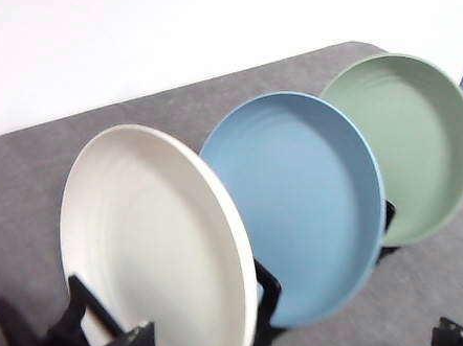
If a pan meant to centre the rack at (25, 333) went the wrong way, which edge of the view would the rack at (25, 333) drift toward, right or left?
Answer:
Left
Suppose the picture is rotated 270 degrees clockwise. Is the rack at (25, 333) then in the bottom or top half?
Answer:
Bottom
